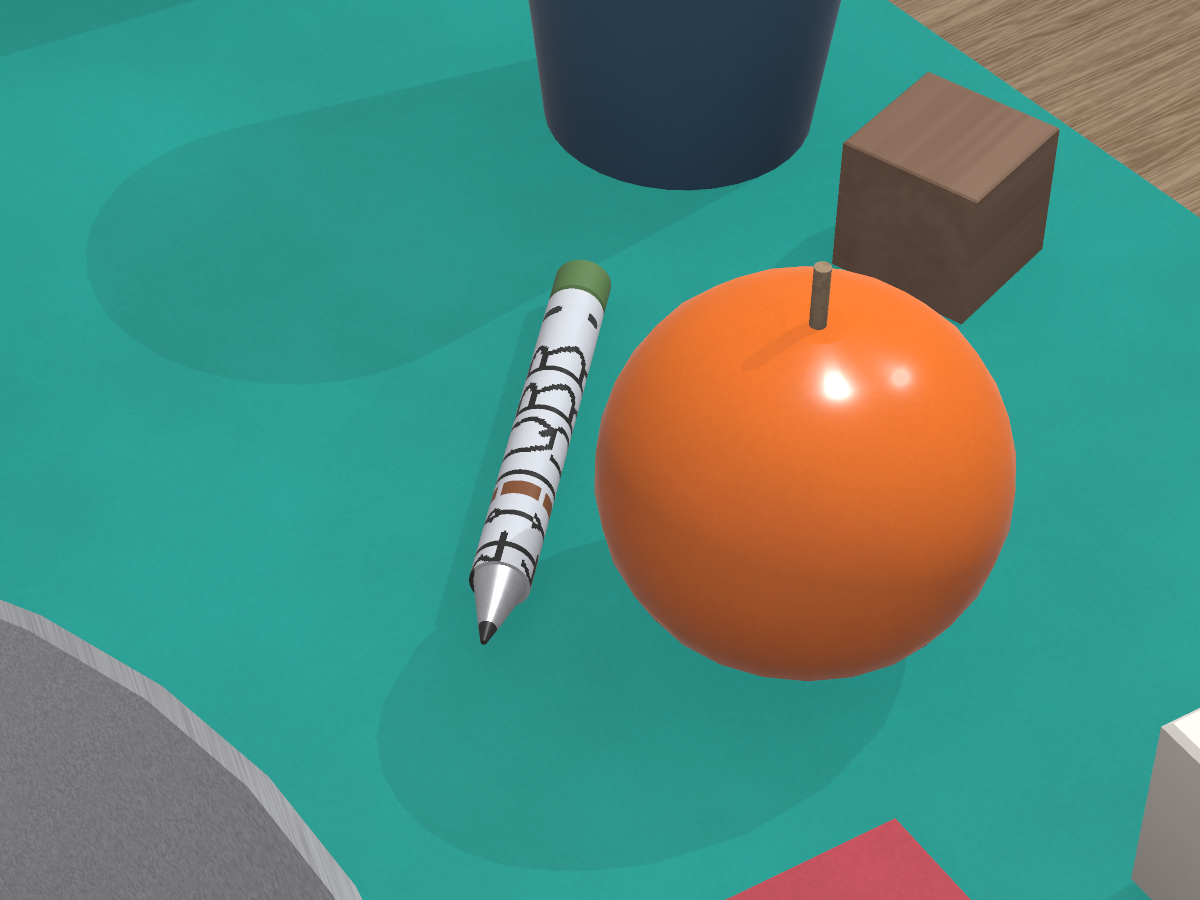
Measured in 3D, the distance from the point at (411,268) to the cube at (944,195) is 9.0 cm.
The actual distance between the point at (681,456) and the pen at (538,444) is close to 5.9 cm.
The range from the camera to the pen at (538,444) is 51.4 cm.
Along the camera's viewing axis, the cube at (944,195) is 53.9 cm out.
